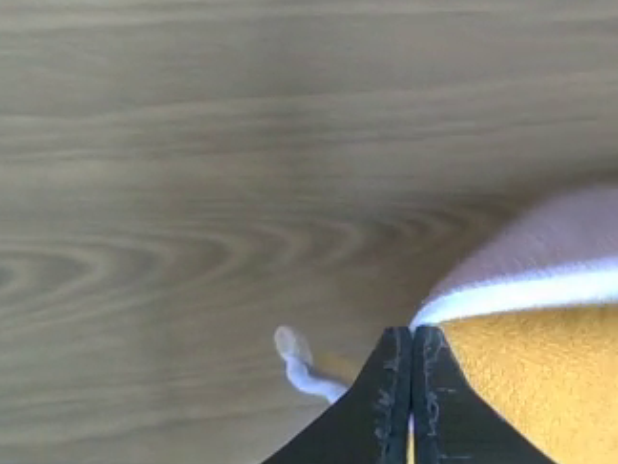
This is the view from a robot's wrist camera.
(1) In three-dimensional space, how far apart are the spot at pixel (x=145, y=304) and the spot at pixel (x=576, y=189)? No need to be exact.
Solution: 7 in
(2) is the spot at pixel (x=302, y=380) more distant from the lens than the spot at pixel (x=367, y=442)
Solution: yes
(3) Distance, the spot at pixel (x=428, y=128) to the spot at pixel (x=166, y=298)? No need to be exact.
Solution: 5 in
(4) The spot at pixel (x=145, y=304) is how far from the camera? No need to be exact.
Solution: 11 in
(5) So how far away from us is the spot at pixel (x=576, y=189) in this picture? No need to be exact.
Solution: 12 in
